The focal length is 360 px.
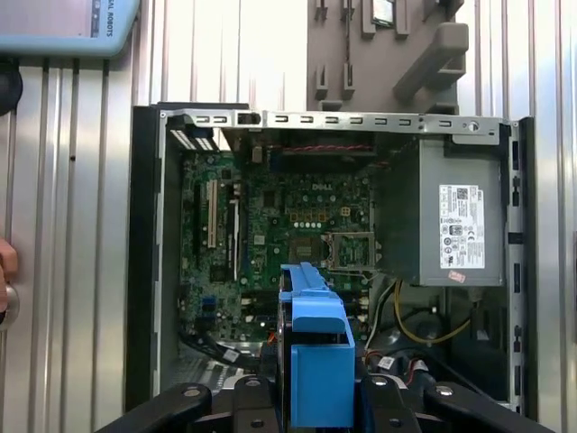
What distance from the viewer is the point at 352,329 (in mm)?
465

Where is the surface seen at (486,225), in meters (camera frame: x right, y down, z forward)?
(0.187, 0.003, 0.332)

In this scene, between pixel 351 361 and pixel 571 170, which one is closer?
pixel 351 361

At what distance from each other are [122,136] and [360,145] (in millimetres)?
332

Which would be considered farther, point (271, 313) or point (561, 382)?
point (561, 382)

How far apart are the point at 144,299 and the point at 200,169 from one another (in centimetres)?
21.2

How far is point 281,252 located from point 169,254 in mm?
141

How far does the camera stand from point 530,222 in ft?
1.050

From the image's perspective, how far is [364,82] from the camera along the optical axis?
48.9cm

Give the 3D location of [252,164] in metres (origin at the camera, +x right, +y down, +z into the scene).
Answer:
(-0.045, -0.075, 0.468)

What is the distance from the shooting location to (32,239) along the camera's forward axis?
47.0cm

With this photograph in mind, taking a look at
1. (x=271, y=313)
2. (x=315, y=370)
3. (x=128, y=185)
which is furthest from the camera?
(x=128, y=185)

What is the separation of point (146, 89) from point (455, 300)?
1.632 feet

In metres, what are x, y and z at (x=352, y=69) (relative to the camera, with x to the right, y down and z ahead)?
(0.085, -0.200, 0.466)

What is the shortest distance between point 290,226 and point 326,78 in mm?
199

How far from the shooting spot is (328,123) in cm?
31.5

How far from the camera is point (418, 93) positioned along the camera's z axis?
491mm

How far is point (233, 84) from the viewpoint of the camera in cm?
49.0

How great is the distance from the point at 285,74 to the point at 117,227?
30.9 cm

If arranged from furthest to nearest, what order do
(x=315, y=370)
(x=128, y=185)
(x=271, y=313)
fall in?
(x=128, y=185)
(x=271, y=313)
(x=315, y=370)

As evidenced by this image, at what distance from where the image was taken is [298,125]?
0.313m

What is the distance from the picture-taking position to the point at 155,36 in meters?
0.490

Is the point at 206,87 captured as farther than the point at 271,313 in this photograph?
Yes
